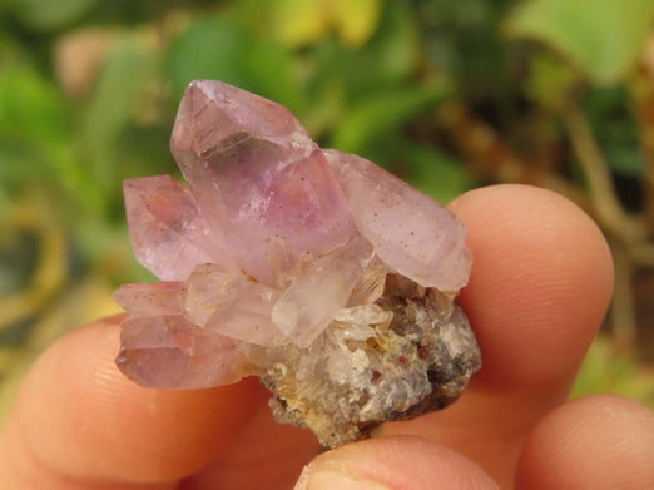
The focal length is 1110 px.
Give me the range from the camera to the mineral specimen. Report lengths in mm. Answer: 108
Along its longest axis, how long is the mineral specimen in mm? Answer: 37
